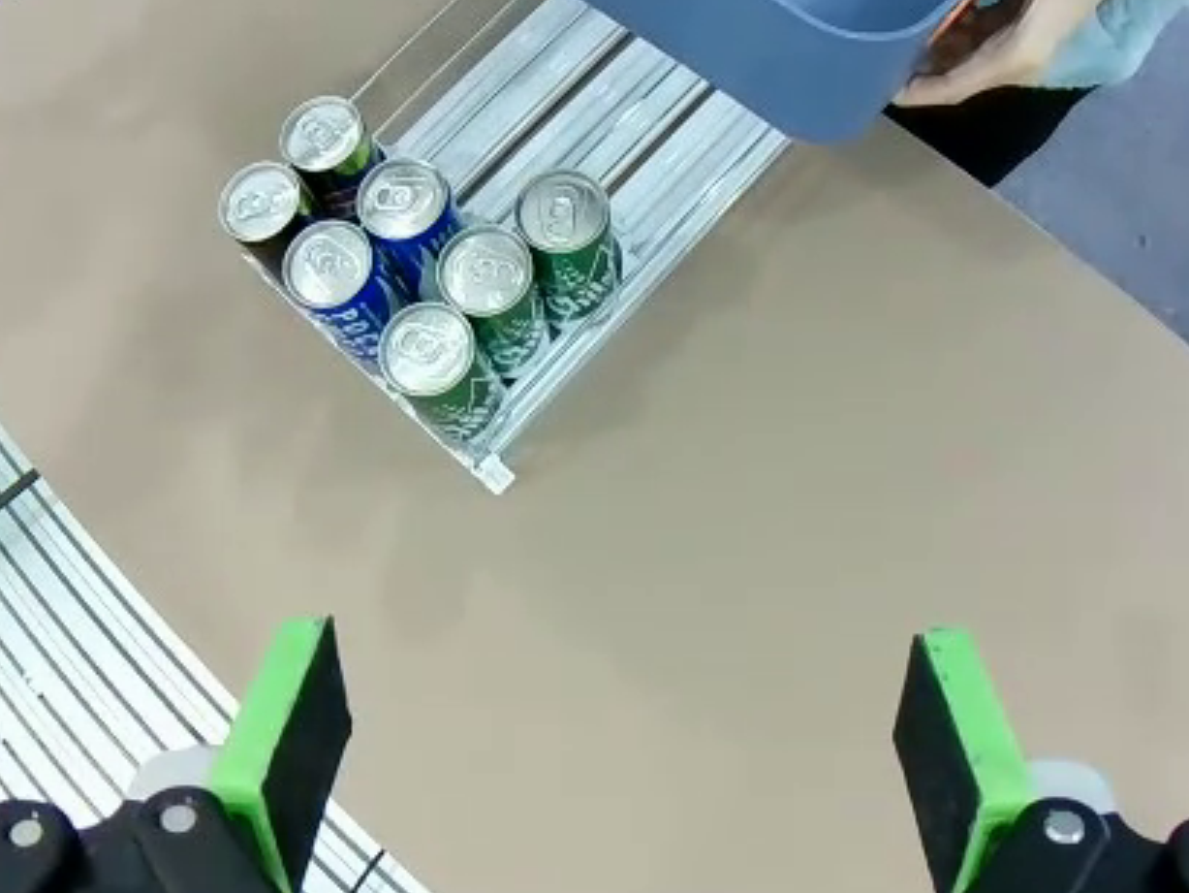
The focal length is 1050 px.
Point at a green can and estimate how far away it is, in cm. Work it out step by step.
Pixel: (437, 367)
Edges: (409, 399), (475, 342)
Size in pixels = √((475 - 409)² + (399 - 342)²) = 87 px
Real size ≈ 4.5 cm
Distance = focal length × real size / size in pixels = 1050 × 4.5 / 87 = 54.3 cm
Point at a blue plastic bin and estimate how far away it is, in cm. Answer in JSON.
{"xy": [792, 39], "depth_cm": 41.7}
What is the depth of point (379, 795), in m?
0.604
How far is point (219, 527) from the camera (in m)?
0.663
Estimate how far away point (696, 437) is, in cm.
65.8
